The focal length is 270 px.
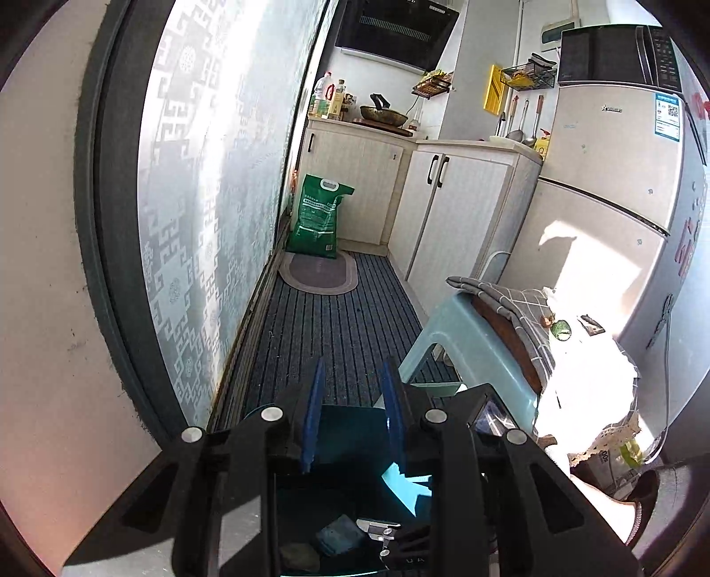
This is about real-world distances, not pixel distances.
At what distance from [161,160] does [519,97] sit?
70.35 inches

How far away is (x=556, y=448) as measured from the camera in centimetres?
14.8

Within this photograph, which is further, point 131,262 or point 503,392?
point 503,392

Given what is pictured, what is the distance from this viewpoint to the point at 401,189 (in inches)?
56.81

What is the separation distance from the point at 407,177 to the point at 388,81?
0.83 metres

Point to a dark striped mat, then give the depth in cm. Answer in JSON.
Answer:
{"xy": [337, 329], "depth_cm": 94.7}

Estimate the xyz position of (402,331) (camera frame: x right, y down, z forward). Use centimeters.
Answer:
(19.0, 14.2, 101.9)

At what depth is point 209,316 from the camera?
0.39 meters

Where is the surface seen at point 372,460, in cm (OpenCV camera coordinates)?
(3.3, 26.7, 37.8)

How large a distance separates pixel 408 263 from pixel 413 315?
0.841ft

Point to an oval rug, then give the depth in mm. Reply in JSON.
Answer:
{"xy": [317, 275], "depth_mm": 1252}

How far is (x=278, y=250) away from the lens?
1202 millimetres

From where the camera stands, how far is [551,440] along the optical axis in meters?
0.16

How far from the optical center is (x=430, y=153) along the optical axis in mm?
1091

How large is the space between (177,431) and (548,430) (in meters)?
0.40

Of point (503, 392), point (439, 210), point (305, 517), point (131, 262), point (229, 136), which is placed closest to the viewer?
point (131, 262)

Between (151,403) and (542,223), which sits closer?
(151,403)

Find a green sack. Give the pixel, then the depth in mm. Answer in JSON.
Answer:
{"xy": [317, 218], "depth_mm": 1369}

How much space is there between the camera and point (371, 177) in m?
1.40

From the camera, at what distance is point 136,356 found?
16.8 cm

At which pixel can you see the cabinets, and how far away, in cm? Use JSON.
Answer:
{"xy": [448, 213], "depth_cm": 91.3}
